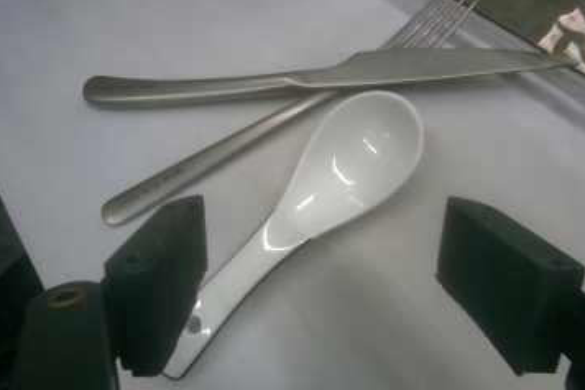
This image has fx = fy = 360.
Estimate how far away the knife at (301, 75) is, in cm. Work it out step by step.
Physical span ≈ 22.6 cm
Opposite edges: (84, 94), (549, 54)
Apparent span = √((549 − 84)² + (94 − 54)²) = 467 px
Depth = focal length × physical span ÷ apparent span = 360 × 22.6 ÷ 467 = 17.4 cm
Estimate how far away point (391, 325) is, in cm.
13.0
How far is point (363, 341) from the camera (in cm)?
12.8
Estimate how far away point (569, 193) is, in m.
0.147
